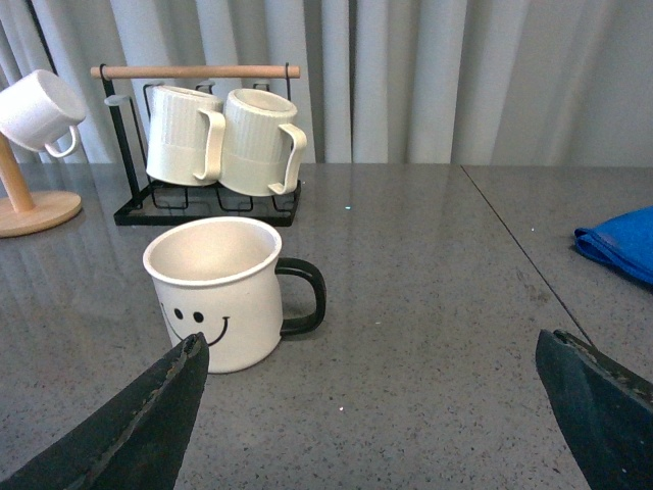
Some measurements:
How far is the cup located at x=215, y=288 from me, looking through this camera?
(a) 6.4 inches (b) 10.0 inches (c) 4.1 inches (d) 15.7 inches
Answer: (b) 10.0 inches
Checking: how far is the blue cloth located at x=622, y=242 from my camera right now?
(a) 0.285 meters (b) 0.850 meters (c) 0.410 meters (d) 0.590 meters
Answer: (c) 0.410 meters
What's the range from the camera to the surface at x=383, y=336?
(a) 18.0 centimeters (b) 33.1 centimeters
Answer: (b) 33.1 centimeters
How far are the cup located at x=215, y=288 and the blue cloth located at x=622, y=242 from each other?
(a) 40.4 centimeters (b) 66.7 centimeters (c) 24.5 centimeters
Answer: (a) 40.4 centimeters
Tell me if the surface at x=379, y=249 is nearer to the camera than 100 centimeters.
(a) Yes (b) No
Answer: (a) Yes
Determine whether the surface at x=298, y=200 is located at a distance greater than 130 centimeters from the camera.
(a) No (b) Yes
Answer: (a) No
